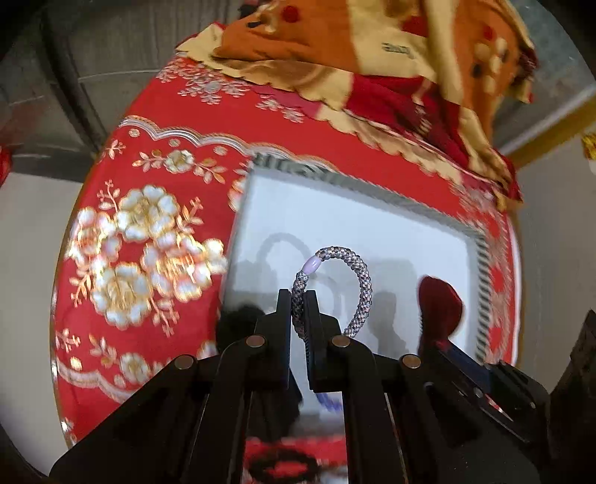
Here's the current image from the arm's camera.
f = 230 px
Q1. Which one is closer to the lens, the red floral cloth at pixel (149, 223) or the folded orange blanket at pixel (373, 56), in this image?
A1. The red floral cloth.

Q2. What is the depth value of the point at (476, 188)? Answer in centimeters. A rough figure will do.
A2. 34 cm.

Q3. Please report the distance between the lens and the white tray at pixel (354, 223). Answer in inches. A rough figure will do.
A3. 9 in.

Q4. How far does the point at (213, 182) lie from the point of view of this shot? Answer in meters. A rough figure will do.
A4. 0.20 m.

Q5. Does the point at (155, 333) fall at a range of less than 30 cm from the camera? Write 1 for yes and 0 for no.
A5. 1

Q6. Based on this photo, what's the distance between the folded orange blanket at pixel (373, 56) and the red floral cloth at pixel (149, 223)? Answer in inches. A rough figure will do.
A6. 15 in.

